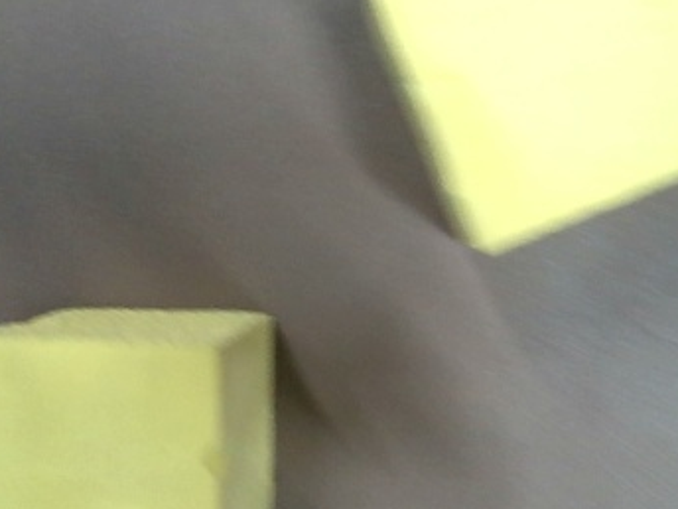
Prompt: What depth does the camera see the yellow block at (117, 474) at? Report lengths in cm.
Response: 14.5 cm

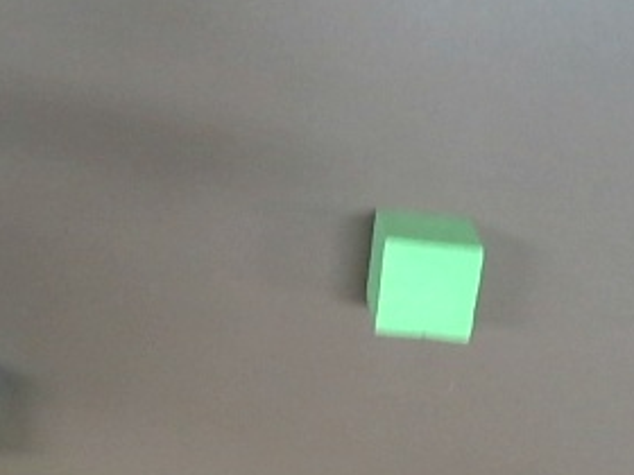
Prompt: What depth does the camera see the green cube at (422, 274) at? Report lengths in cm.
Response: 52.1 cm

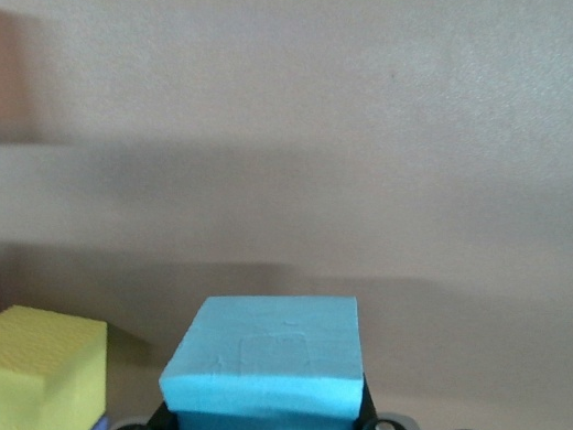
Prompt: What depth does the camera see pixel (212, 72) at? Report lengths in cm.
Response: 21.9 cm

